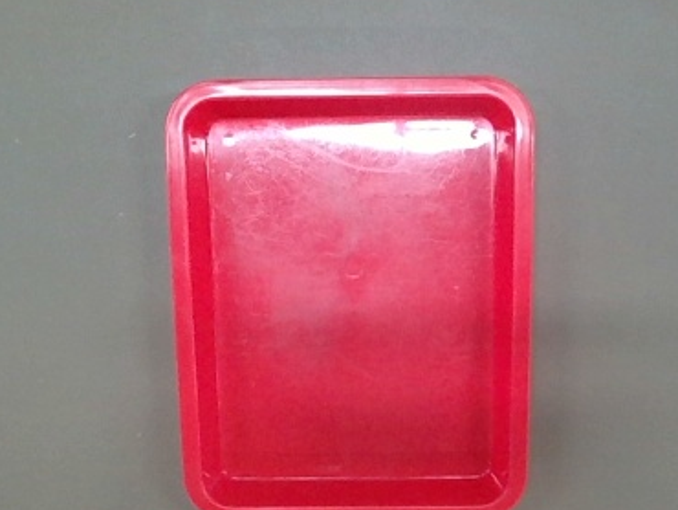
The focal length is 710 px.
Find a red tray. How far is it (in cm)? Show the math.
Position in the image: (350, 301)
Endpoints: (174, 299), (530, 299)
Apparent span = 530 − 174 = 356 px
True span ≈ 26.2 cm
Distance from the camera = focal length × true span ÷ apparent span = 710 × 26.2 ÷ 356 = 52.3 cm
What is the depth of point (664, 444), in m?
0.567
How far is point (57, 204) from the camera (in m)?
0.545
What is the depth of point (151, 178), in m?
0.541
